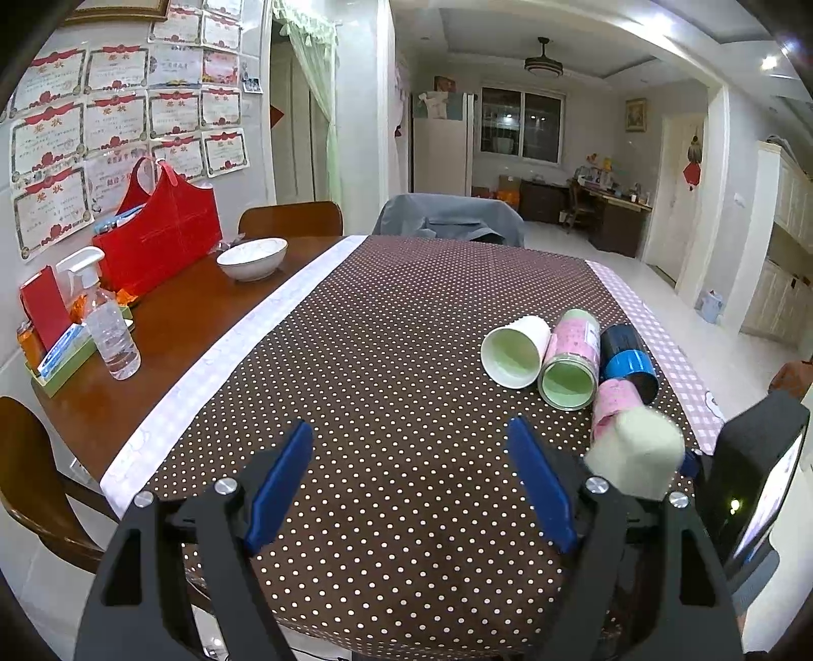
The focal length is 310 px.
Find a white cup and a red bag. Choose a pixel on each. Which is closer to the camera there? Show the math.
White cup: at (513, 351), depth ≈ 35.0 cm
Red bag: at (158, 229), depth ≈ 59.6 cm
Depths: 35.0 < 59.6
Answer: white cup
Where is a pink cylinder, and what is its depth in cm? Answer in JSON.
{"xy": [613, 404], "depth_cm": 24.5}
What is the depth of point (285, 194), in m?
2.14
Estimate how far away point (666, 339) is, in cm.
43.6
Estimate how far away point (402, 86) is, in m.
2.39
